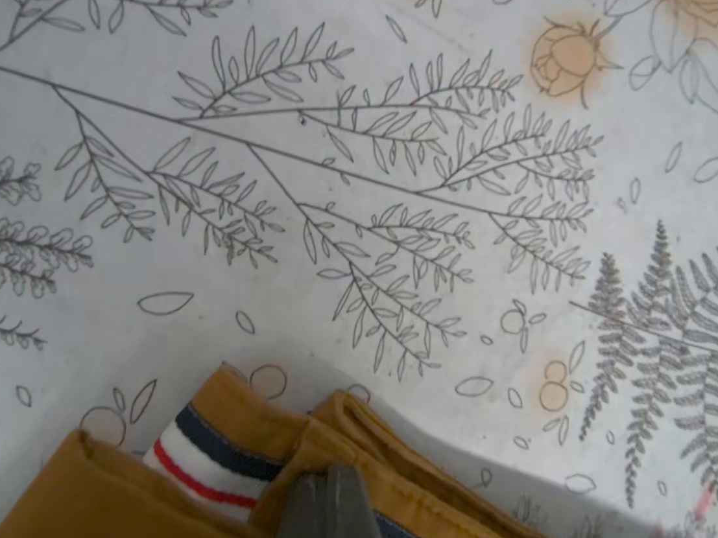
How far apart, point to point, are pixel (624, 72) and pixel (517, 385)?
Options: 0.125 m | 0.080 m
0.080 m
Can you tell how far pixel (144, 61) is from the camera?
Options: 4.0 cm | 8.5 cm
8.5 cm
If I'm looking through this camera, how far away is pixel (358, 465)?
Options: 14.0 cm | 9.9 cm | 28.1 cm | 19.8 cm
9.9 cm
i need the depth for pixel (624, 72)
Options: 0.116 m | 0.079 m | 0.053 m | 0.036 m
0.116 m
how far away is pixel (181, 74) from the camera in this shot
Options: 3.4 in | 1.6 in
3.4 in
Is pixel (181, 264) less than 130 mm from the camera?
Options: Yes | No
Yes
